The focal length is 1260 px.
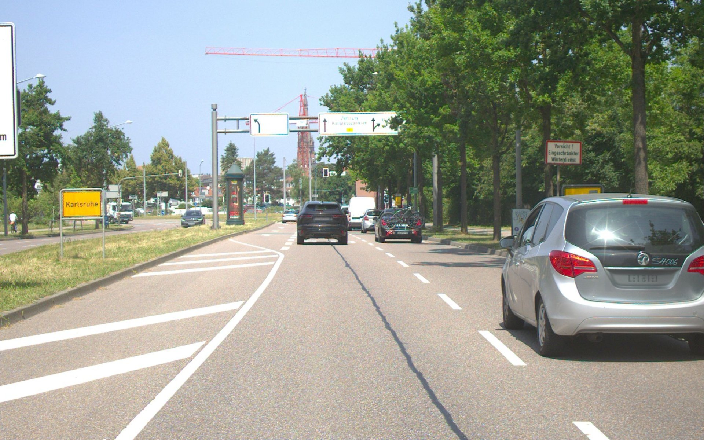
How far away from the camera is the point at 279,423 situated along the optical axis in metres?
8.42

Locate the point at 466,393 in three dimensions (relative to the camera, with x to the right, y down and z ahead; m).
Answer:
(0.92, 1.39, 9.86)

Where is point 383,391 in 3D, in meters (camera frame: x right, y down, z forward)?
(0.26, 1.37, 9.82)

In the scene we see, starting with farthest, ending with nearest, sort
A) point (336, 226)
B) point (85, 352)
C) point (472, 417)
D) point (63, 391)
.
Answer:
point (336, 226)
point (85, 352)
point (63, 391)
point (472, 417)

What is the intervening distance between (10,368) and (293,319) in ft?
16.8

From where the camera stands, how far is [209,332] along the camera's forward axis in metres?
14.2

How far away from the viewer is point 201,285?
21787 mm

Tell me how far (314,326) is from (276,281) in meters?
8.29

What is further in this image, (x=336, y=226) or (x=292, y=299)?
(x=336, y=226)

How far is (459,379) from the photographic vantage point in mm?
10530

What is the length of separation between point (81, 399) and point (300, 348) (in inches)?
139

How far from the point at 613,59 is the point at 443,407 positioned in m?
25.2

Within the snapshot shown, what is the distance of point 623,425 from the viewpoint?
8441 millimetres

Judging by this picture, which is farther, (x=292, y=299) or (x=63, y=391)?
(x=292, y=299)

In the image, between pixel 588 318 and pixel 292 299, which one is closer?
pixel 588 318

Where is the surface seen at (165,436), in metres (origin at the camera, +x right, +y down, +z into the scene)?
(-1.17, 1.40, 8.00)

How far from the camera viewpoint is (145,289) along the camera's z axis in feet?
68.2

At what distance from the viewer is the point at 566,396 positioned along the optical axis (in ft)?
31.7

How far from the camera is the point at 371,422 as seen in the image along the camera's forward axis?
8539mm

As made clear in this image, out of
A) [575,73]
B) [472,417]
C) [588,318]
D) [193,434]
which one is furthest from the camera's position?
[575,73]

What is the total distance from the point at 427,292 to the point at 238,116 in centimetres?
5108

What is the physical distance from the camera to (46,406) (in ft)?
29.9

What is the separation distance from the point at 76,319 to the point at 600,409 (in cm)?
833
